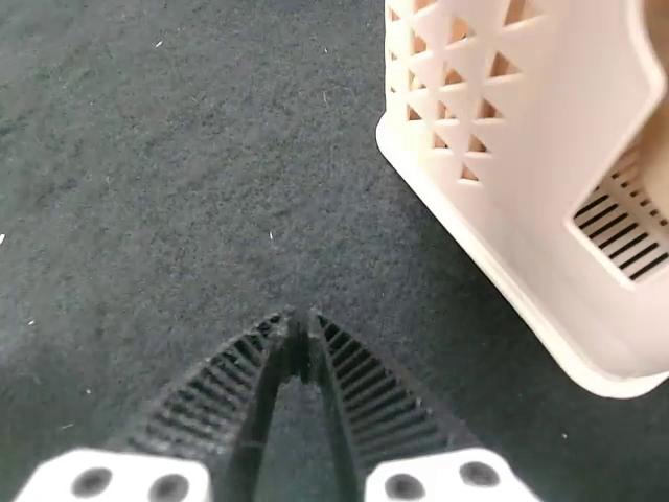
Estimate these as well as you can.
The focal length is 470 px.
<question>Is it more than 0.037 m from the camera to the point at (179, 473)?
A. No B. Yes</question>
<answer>B</answer>
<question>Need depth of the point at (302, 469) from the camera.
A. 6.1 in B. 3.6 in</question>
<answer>A</answer>
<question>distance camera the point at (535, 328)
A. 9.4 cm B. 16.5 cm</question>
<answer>B</answer>
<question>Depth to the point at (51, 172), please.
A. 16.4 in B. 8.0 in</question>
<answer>B</answer>
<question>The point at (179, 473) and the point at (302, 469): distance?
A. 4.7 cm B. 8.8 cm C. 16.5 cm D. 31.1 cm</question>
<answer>B</answer>
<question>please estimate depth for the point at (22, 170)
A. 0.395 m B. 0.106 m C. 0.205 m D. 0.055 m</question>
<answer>C</answer>
